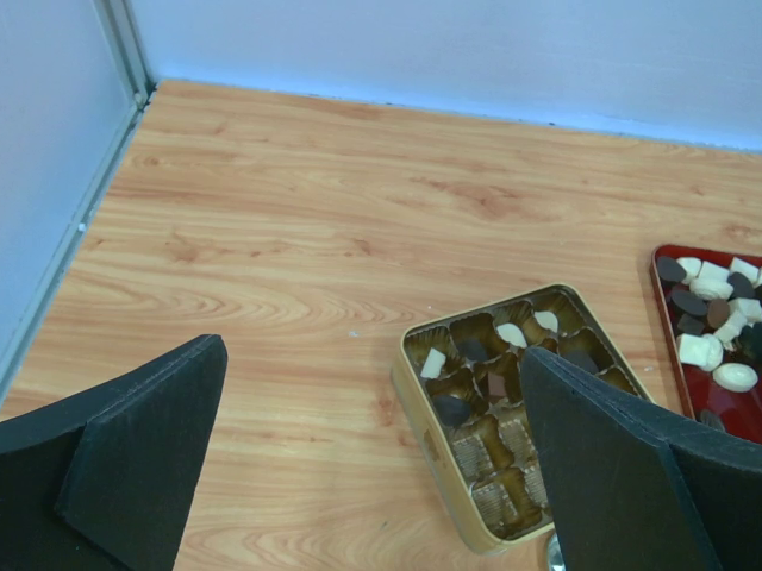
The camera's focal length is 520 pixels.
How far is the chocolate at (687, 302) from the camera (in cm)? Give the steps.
Real size ≈ 3.9 cm
Edge pixels: (669, 300), (707, 306)
Apparent size = sqrt((707 - 669)^2 + (306 - 300)^2) = 38 px
Distance = focal length * real size / apparent size = 520 * 3.9 / 38 = 53.4 cm
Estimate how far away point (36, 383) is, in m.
0.439
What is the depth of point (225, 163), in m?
0.601
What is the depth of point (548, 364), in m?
0.127
